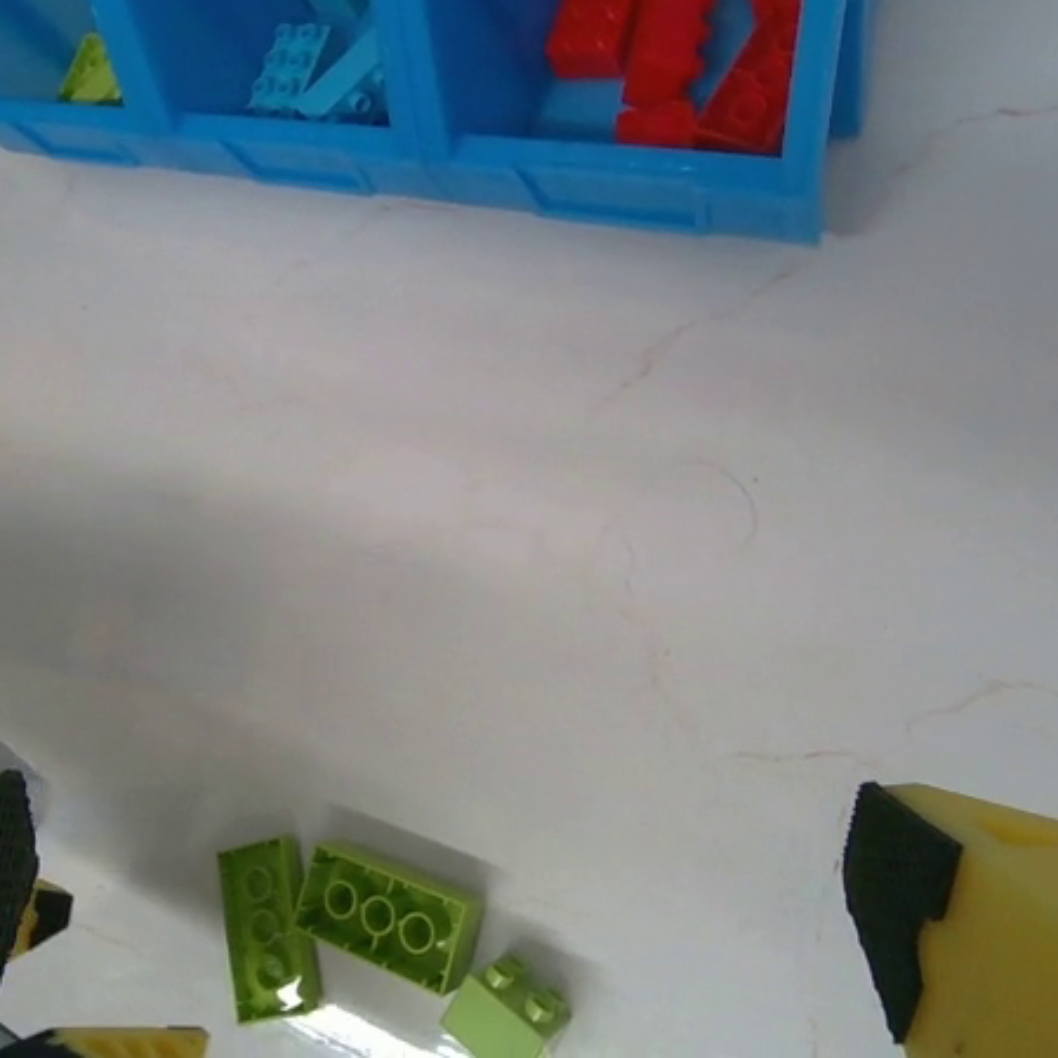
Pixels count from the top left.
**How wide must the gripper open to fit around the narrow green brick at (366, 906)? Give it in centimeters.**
3.6 centimeters

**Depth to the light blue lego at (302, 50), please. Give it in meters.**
0.461 meters

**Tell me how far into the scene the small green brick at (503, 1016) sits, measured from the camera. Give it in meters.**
0.293 meters

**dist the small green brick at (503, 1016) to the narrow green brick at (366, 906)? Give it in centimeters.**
6.2 centimeters

